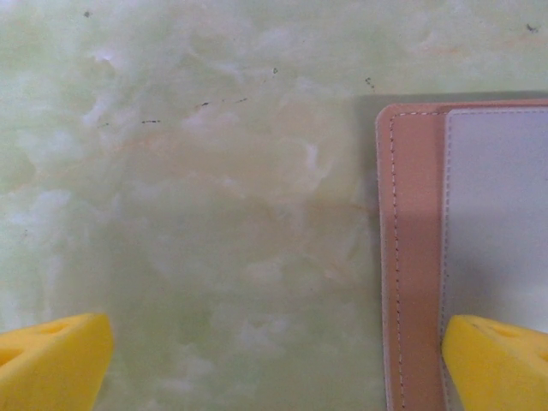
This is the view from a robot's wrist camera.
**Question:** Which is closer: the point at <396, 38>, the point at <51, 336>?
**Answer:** The point at <51, 336>.

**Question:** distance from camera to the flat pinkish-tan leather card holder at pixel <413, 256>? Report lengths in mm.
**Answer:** 93 mm.

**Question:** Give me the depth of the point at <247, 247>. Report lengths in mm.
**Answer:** 99 mm.

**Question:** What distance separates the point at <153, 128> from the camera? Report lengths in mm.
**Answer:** 102 mm.

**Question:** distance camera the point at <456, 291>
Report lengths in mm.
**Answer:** 93 mm.

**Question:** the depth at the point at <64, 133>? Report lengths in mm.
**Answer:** 102 mm.

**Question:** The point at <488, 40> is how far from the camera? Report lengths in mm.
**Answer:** 103 mm.

